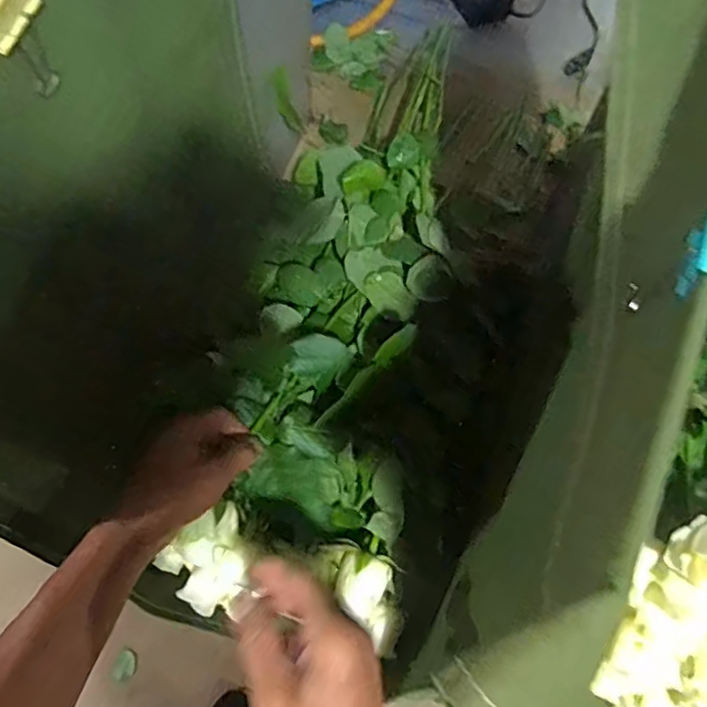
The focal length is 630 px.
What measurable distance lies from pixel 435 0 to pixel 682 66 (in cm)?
63.0

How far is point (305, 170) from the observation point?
2.175ft

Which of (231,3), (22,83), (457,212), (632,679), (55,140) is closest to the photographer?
(22,83)

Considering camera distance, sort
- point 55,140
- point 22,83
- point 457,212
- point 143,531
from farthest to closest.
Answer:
point 457,212 > point 143,531 > point 55,140 > point 22,83

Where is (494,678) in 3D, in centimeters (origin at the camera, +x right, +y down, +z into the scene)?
(4.4, 10.2, 19.5)

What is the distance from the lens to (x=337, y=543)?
530 mm

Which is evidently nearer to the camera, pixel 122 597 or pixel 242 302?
pixel 122 597

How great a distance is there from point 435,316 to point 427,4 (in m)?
0.484

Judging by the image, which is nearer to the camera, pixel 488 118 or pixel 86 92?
pixel 86 92

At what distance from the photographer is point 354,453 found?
539 mm

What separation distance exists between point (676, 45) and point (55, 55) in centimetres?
30.8

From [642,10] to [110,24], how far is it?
27.6 cm

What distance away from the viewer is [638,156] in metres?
0.321

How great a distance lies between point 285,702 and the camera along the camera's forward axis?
0.319 meters

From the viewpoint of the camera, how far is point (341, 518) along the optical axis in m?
0.529

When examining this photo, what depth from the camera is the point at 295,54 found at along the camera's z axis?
62.5 centimetres

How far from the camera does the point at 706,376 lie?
474mm

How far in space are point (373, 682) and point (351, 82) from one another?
68.3 centimetres

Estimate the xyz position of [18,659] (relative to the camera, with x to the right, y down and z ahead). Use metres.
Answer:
(-0.195, 0.178, 0.354)

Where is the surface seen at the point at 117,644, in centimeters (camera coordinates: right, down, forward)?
(-43.8, 54.1, 113.9)

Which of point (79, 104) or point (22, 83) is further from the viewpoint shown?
point (79, 104)

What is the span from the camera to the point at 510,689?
19.3cm

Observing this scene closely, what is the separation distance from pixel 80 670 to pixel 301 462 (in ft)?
0.678
